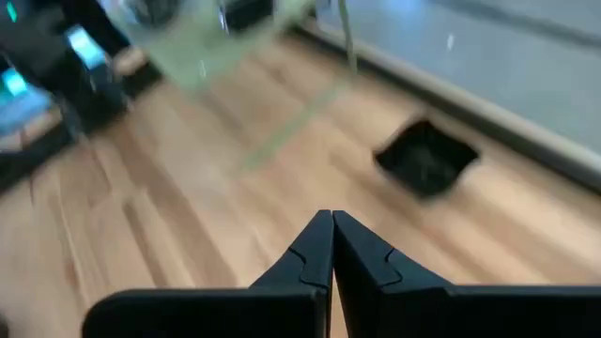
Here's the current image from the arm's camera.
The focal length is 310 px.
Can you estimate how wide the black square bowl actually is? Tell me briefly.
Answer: roughly 8.2 cm
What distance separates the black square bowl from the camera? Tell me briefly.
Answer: About 35.4 cm.
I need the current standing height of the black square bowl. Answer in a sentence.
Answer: I'd say 2.8 cm.
